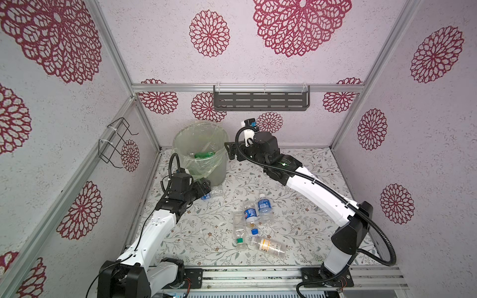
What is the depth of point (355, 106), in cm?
101.9
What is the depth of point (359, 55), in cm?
84.6
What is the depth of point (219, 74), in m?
0.913
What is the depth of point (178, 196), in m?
0.632
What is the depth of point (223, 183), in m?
1.057
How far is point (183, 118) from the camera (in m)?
1.109
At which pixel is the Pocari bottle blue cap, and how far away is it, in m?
(250, 210), 0.888 m
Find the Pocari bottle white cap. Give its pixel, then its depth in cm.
(265, 211), 87.8 cm
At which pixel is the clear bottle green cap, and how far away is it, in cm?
(238, 218), 91.4 cm
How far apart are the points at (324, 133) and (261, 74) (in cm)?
58.7
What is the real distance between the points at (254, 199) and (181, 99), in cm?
67.0
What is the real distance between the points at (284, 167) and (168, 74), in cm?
75.4
